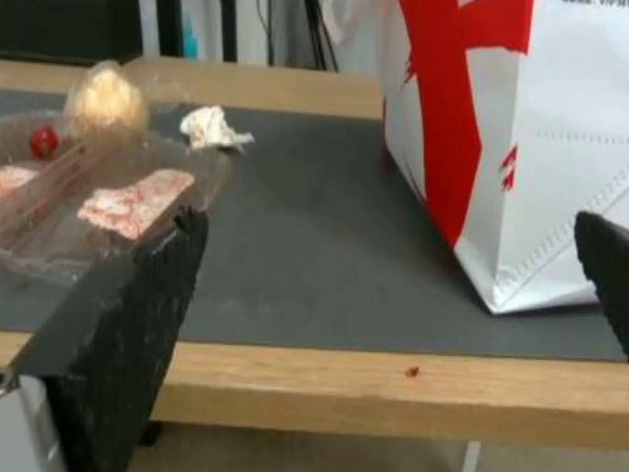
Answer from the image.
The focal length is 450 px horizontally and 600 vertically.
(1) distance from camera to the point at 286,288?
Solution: 13.2 in
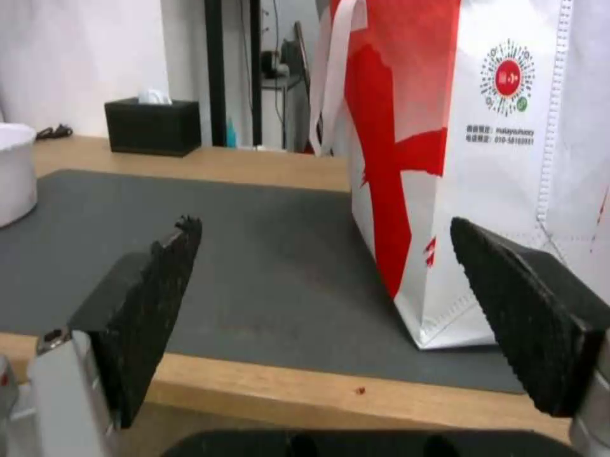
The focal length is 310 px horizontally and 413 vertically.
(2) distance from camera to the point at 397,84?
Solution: 10.8 in
